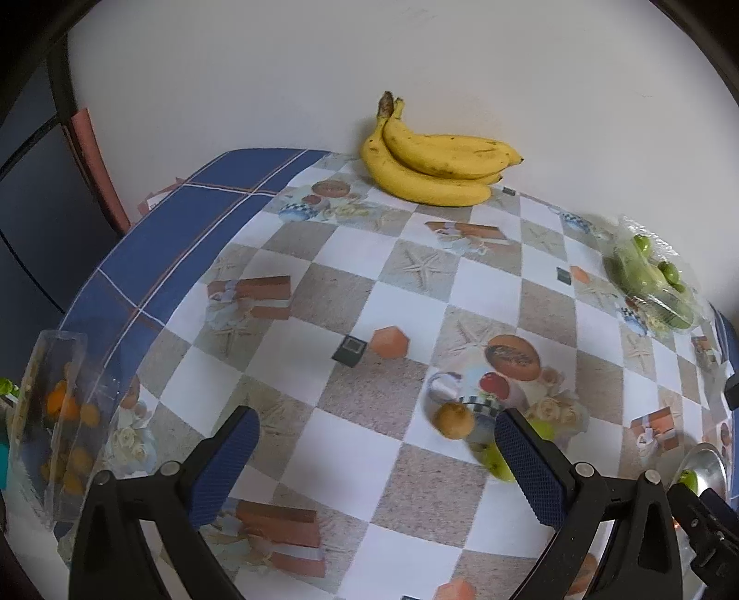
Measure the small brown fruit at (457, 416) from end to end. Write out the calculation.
Real span ≈ 2.4 cm
Opposite edges: (442, 435), (466, 406)
Span in the image = √((466 - 442)² + (435 - 406)²) = 38 px
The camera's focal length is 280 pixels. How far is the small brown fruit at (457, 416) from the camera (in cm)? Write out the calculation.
Depth = focal length × real span / span in the image = 280 × 2.4 / 38 = 17.7 cm
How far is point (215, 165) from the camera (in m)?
0.425
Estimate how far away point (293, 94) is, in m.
0.347
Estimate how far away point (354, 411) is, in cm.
19.5
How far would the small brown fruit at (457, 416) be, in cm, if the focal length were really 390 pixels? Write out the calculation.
Depth = focal length × real span / span in the image = 390 × 2.4 / 38 = 24.6 cm
